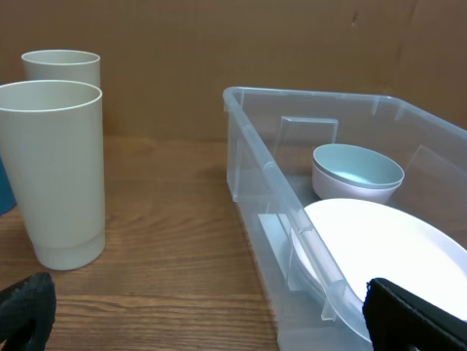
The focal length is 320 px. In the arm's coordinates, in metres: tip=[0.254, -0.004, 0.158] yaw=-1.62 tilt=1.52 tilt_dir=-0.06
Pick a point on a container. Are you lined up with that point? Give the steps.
Container: at (458, 191)
Spot straight below the gripper: below the image
Error right in the image ≈ 0.307 m
Error up in the image ≈ 0.250 m
Image right, in the arm's axes = (cos(yaw), sin(yaw)) = (cos(-1.62), sin(-1.62)) = (-0.049, -0.999)
Image up, in the arm's axes = (-sin(yaw), cos(yaw)) = (0.999, -0.049)
Move = error right · image right + error up · image up = 0.307 · (-0.049, -0.999) + 0.250 · (0.999, -0.049) = (0.235, -0.319) m
Target = tip + move = (0.254, -0.004) + (0.235, -0.319) = (0.489, -0.323) m
Distance to move = √(0.235² + (-0.319)²) = 0.396 m
Lined up (within 0.02 m)? 0.396 ≥ 0.02, so no
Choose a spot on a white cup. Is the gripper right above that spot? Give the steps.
White cup: at (43, 112)
Spot straight below the gripper: below the image
Error right in the image ≈ -0.118 m
Error up in the image ≈ 0.149 m
Image right, in the arm's axes = (cos(yaw), sin(yaw)) = (cos(-1.62), sin(-1.62)) = (-0.049, -0.999)
Image up, in the arm's axes = (-sin(yaw), cos(yaw)) = (0.999, -0.049)
Move = error right · image right + error up · image up = -0.118 · (-0.049, -0.999) + 0.149 · (0.999, -0.049) = (0.155, 0.111) m
Target = tip + move = (0.254, -0.004) + (0.155, 0.111) = (0.409, 0.107) m
Distance to move = √(0.155² + 0.111²) = 0.191 m
Lined up (within 0.02 m)? 0.191 ≥ 0.02, so no
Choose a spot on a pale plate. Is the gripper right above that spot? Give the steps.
Pale plate: at (382, 244)
Spot straight below the gripper: below the image
Error right in the image ≈ 0.206 m
Error up in the image ≈ 0.201 m
Image right, in the arm's axes = (cos(yaw), sin(yaw)) = (cos(-1.62), sin(-1.62)) = (-0.049, -0.999)
Image up, in the arm's axes = (-sin(yaw), cos(yaw)) = (0.999, -0.049)
Move = error right · image right + error up · image up = 0.206 · (-0.049, -0.999) + 0.201 · (0.999, -0.049) = (0.191, -0.216) m
Target = tip + move = (0.254, -0.004) + (0.191, -0.216) = (0.445, -0.220) m
Distance to move = √(0.191² + (-0.216)²) = 0.288 m
Lined up (within 0.02 m)? 0.288 ≥ 0.02, so no
